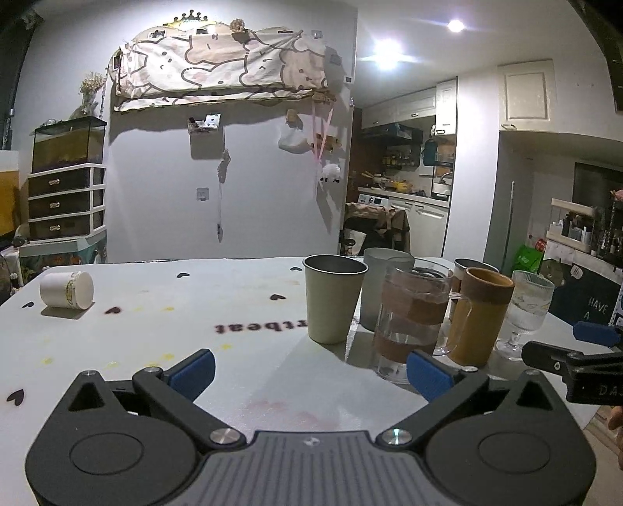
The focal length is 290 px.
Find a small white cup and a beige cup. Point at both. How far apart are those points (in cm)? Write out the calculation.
Small white cup: at (66, 290), depth ≈ 34.2 cm
Beige cup: at (333, 297), depth ≈ 34.5 cm
Offset across the image ≈ 41.6 cm
Depth offset = 34.5 - 34.2 = 0.3 cm
Distance = √(offset across the image² + depth offset²) = √(41.6² + 0.3²) = 41.6 cm
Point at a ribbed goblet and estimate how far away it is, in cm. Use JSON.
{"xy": [527, 311], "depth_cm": 31.3}
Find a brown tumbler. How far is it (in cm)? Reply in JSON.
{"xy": [477, 315], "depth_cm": 31.3}
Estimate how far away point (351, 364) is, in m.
0.338
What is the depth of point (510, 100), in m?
1.213
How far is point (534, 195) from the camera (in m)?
1.638
